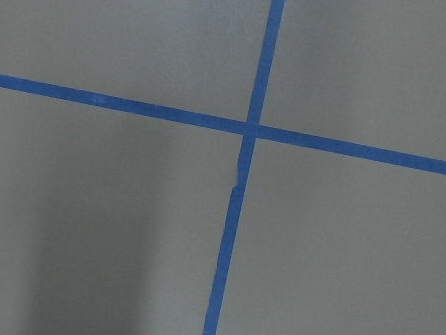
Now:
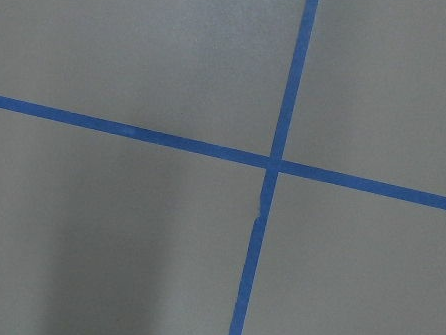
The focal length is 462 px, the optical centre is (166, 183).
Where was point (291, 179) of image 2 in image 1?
[269, 145]
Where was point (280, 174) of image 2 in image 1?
[257, 140]
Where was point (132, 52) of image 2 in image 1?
[99, 16]
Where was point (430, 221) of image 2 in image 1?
[415, 184]
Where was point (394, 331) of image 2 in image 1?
[379, 299]
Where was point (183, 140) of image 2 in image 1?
[155, 108]
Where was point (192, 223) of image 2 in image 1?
[167, 194]
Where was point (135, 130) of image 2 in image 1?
[104, 99]
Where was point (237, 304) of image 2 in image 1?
[216, 277]
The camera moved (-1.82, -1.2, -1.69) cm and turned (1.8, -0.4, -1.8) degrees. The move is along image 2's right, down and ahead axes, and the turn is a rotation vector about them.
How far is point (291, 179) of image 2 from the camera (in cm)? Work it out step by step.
Match in image 1: (269, 145)
Lens distortion: small
With the camera's turn undone = (269, 145) rotated by (-1.8, 0.4, 1.8) degrees = (273, 163)
Disparity in x = 273 - 291 = -18 px
Pixels from centre = 273 - 166 = 107 px
Depth = (focal length * move right - pixels from centre * move ahead) / disparity = (462 * (-1.82) - 107 * (-1.69)) / (-18) = (-840.84 - (-180.83)) / (-18) = -660.01 / (-18) = 36.7 cm
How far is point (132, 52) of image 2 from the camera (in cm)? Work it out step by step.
Match in image 1: (99, 16)
Lens distortion: small
With the camera's turn undone = (99, 16) rotated by (-1.8, 0.4, 1.8) degrees = (108, 30)
Disparity in x = 108 - 132 = -24 px
Pixels from centre = 108 - 166 = -58 px
Depth = (focal length * move right - pixels from centre * move ahead) / disparity = (462 * (-1.82) - (-58) * (-1.69)) / (-24) = (-840.84 - 98.02) / (-24) = -938.86 / (-24) = 39.1 cm
